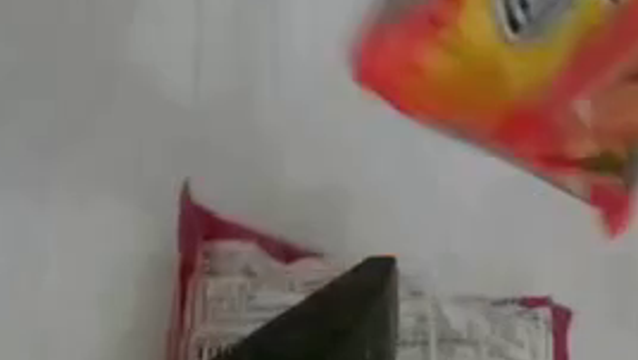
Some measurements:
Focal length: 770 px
farther from camera (point x=29, y=306 vs point x=310, y=149): point x=310, y=149
distance between point x=524, y=215 and point x=310, y=149 (centimeters): 8.9
point x=617, y=5 z distance from camera (centimeters): 13.3
point x=522, y=218 camera range (centimeters): 29.4
